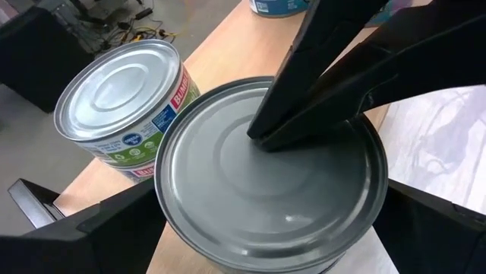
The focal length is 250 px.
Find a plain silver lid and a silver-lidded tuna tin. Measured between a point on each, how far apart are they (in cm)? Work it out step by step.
Plain silver lid: at (122, 84), depth: about 15.4 cm
Silver-lidded tuna tin: at (270, 211), depth: about 8.5 cm
Gap in the image plane: about 10.5 cm
Depth gap = 15.4 - 8.5 = 6.9 cm
Distance = sqrt(gap in the image plane^2 + depth gap^2) = sqrt(10.5^2 + 6.9^2) = 12.6 cm
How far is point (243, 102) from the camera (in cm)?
11.3
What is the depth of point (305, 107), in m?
0.08
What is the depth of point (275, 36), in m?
0.24
